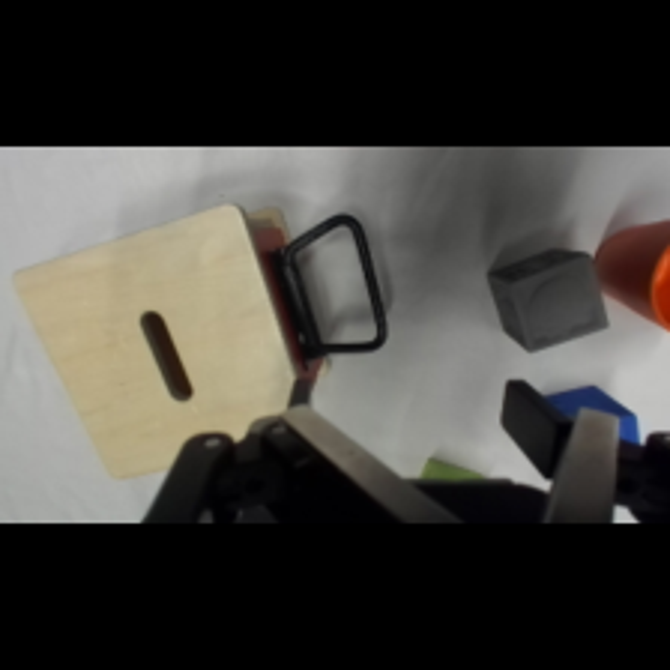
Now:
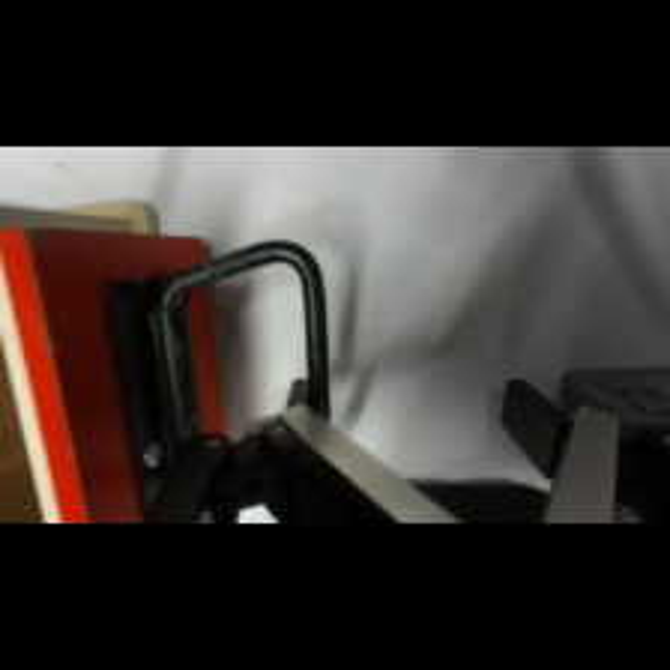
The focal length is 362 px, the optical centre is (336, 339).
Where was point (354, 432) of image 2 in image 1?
[469, 326]
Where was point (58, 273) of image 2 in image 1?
moved
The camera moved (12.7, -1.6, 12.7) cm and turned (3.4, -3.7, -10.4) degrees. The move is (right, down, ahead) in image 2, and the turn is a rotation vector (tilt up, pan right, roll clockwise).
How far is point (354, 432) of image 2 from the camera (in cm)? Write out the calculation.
In image 1: (469, 326)
Lens distortion: small
Corrected for the turn = (469, 326) rotated by (-3.4, 3.7, 10.4) degrees = (495, 374)
Disparity in x = 495 - 354 = 141 px
Pixels from centre = 495 - 336 = 159 px
Depth = (focal length * move right - pixels from centre * move ahead) / disparity = (362 * 12.7 - 159 * 12.7) / 141 = (4597.4 - 2019.3) / 141 = 2578.1 / 141 = 18.3 cm
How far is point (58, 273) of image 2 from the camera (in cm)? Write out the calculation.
In image 1: it moved, so can't triangulate
Depth: about 9.4 cm
